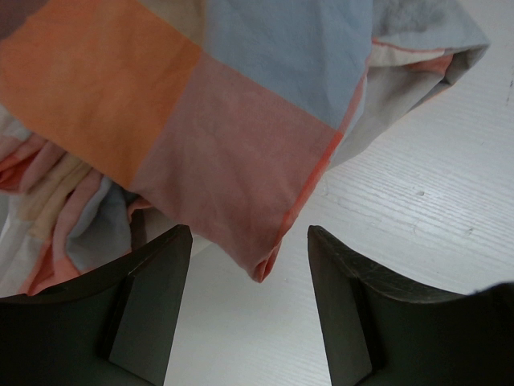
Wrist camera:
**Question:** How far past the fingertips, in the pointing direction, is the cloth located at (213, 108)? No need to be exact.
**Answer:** 5 cm in the pointing direction.

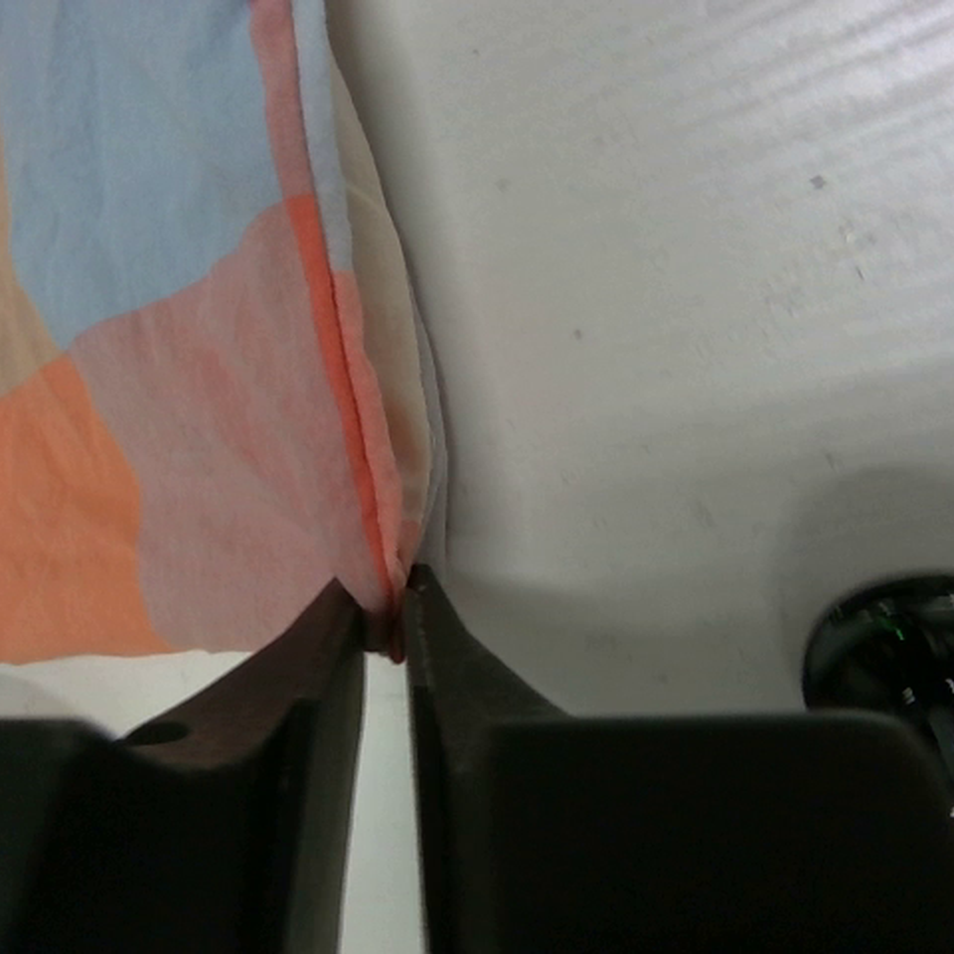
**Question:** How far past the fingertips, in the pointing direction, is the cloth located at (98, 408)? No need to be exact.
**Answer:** 6 cm in the pointing direction.

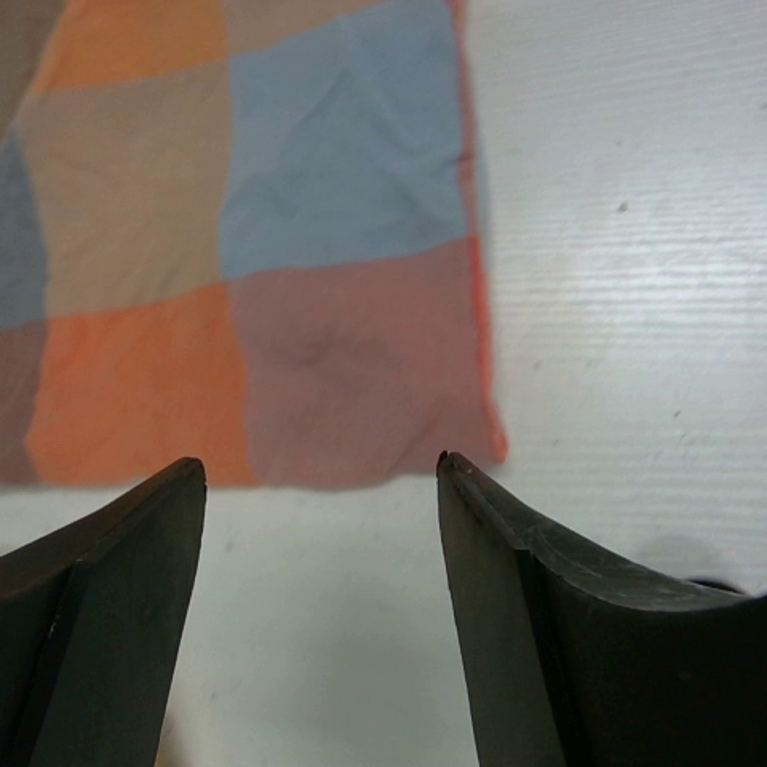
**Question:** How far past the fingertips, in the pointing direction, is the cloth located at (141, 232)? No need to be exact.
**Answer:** 15 cm in the pointing direction.

